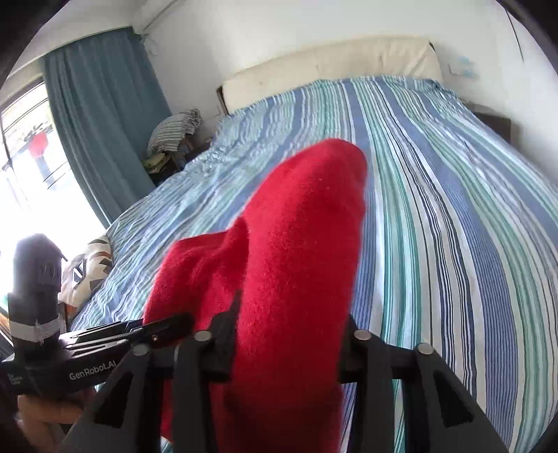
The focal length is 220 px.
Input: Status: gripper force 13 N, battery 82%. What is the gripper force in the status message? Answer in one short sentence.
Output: The gripper force is 13 N.
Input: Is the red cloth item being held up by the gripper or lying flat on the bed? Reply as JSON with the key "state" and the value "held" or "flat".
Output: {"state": "held"}
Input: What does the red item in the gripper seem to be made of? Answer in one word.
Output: Fabric
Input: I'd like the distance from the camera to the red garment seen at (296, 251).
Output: 95 mm
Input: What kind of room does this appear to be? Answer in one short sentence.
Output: It appears to be a bedroom.
